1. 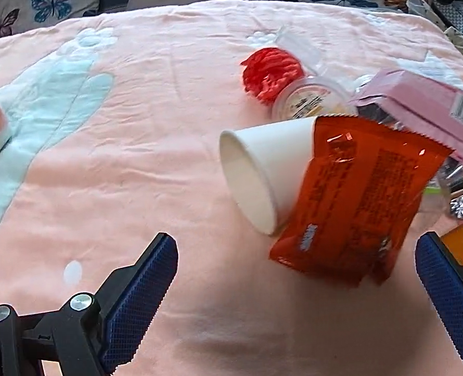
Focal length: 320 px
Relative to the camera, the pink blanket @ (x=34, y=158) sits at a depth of 11.2 inches.
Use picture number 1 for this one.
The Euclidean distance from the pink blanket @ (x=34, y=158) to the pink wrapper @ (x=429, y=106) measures 14.1 inches.
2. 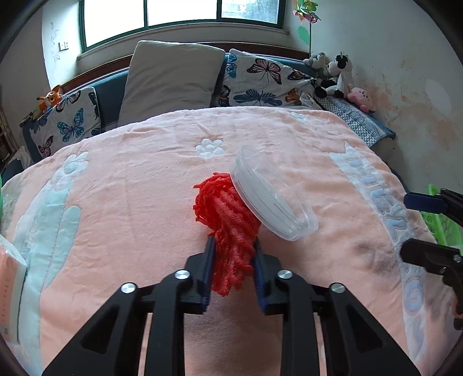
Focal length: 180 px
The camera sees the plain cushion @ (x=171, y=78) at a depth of 27.6 inches.
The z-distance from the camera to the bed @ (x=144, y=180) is 7.9 inches.
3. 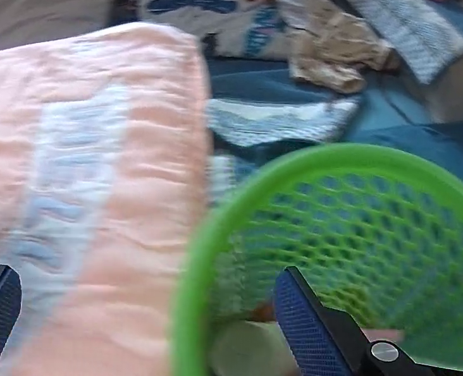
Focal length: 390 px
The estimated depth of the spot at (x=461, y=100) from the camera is 30.2 inches.
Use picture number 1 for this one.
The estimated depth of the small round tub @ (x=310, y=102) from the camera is 9.8 inches.
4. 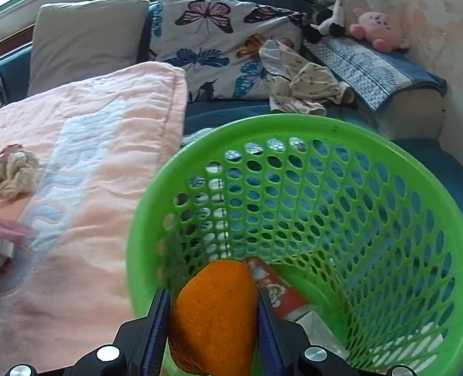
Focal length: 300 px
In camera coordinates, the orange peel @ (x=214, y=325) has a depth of 3.7 inches.
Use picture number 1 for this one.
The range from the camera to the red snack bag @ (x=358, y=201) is 6.9 inches.
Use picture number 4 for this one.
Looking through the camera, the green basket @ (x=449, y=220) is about 8.1 inches away.
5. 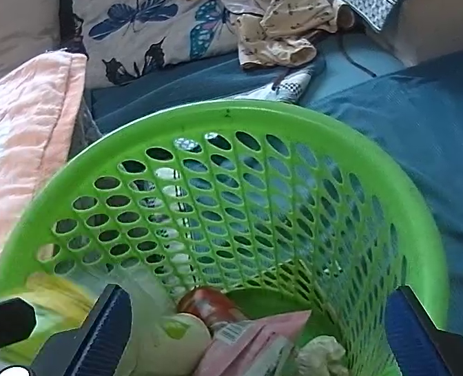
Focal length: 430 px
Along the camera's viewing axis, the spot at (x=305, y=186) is 12.6 inches out.
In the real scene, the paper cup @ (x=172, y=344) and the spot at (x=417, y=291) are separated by 7.6 inches, point to point.
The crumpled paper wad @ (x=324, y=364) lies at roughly 12.6 inches from the camera.
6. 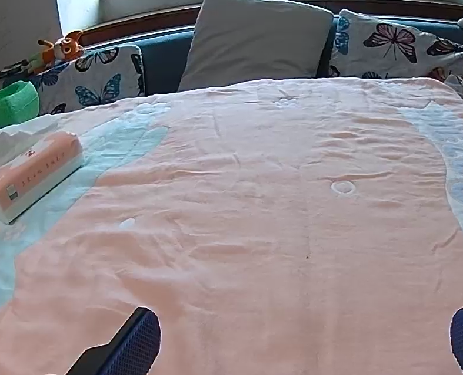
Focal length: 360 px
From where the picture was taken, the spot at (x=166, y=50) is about 54.5 inches away.
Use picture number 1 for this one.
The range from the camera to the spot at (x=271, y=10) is 17.5 inches.
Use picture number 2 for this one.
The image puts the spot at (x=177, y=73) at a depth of 27.7 inches.
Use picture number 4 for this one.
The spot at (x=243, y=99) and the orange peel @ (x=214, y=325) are 38.1 inches apart.
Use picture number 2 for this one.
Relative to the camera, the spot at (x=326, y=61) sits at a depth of 33.0 inches.
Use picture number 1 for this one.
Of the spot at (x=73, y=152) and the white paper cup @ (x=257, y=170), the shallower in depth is the white paper cup @ (x=257, y=170).
